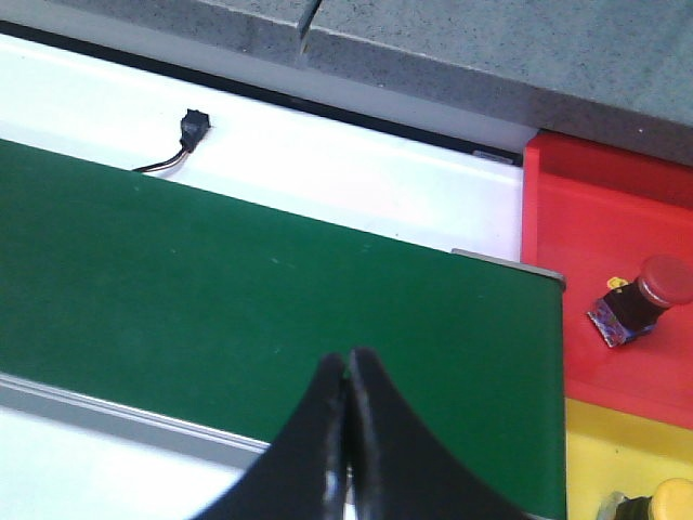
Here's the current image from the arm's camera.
Seen from the gripper's frame, the fingertips reach the small black connector at column 196, row 121 by moving 13.6 centimetres to the left, 0.9 centimetres up and 38.4 centimetres forward.
To land the fingertips on the yellow button at column 672, row 498, translate the gripper 16.5 centimetres to the right, 14.6 centimetres down and 11.6 centimetres forward.
The Euclidean distance from the gripper fingertips to the red button at column 667, row 275 is 32.2 centimetres.
The red tray at column 604, row 208 lies to the gripper's right.
